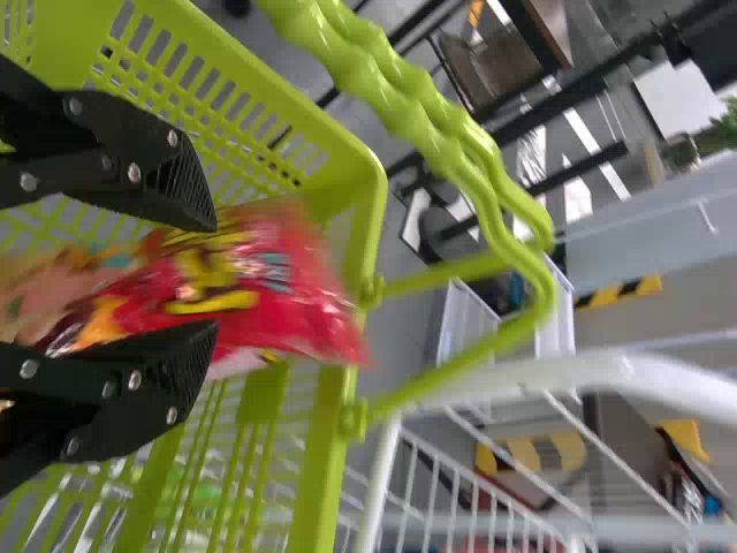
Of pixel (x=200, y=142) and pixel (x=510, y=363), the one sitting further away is pixel (x=200, y=142).
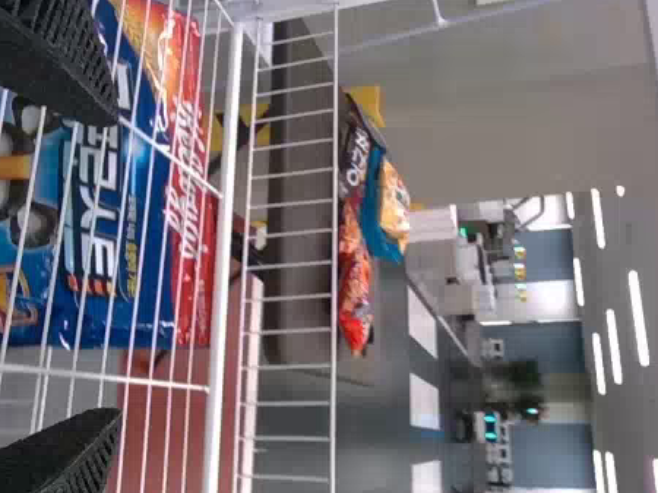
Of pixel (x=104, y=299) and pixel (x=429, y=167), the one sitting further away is pixel (x=429, y=167).
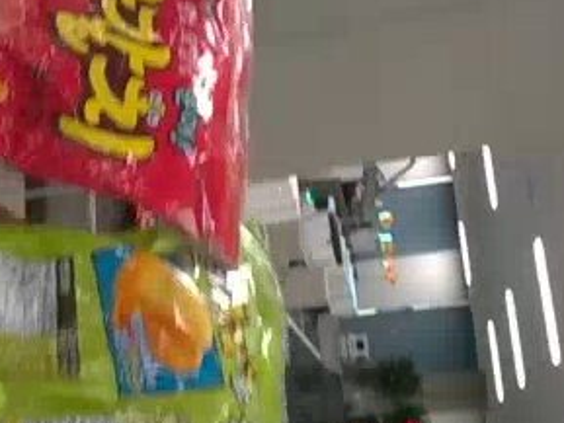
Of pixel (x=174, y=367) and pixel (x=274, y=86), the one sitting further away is pixel (x=274, y=86).
